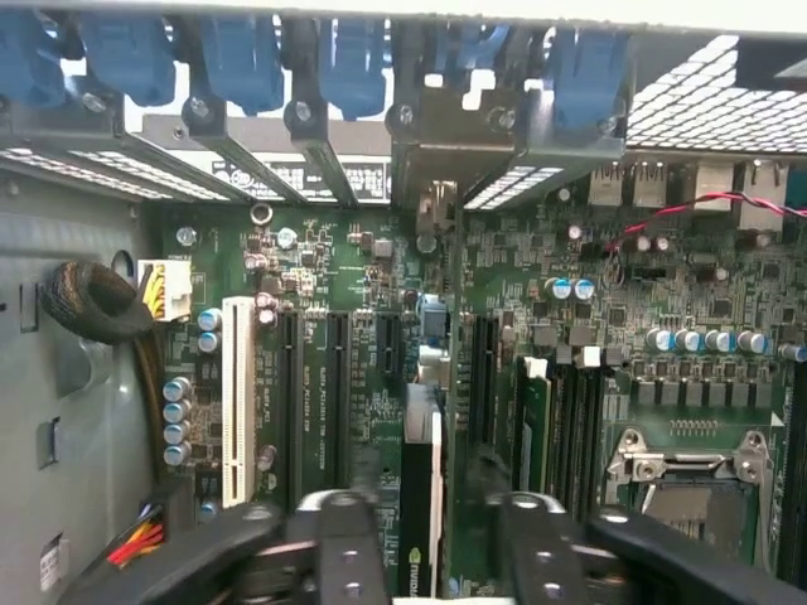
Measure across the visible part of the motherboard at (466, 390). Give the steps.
True size: about 27.2 cm
Edge pixels: (166, 412), (793, 367)
Size in pixels = sqrt((793 - 166)^2 + (412 - 367)^2) = 629 px
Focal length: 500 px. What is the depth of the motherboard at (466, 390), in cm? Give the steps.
Distance = focal length * true size / size in pixels = 500 * 27.2 / 629 = 21.6 cm
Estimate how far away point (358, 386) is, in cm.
21.4
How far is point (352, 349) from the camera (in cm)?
21.2
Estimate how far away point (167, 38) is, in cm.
8.9
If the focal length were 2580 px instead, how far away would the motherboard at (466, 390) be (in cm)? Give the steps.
Distance = focal length * true size / size in pixels = 2580 * 27.2 / 629 = 111.6 cm
